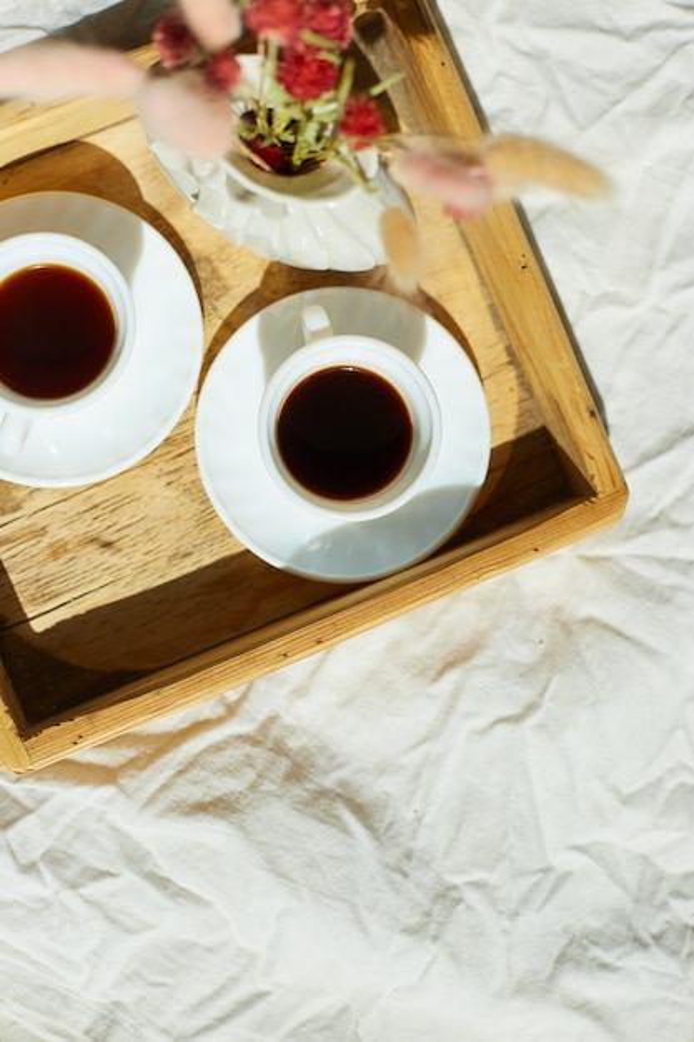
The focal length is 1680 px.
line length the white coffee cup seen at (348, 423) to the white saucer seen at (295, 523) (centimeters): 5.5
camera range to the black coffee seen at (345, 433) (centimeters): 80.5
the white coffee cup seen at (348, 423) distance from viewpoint (centimeters): 80.3
the white saucer seen at (295, 523) distance to camera (centimeters): 81.2
point (218, 536) depth (from camera) (centimeters): 83.5
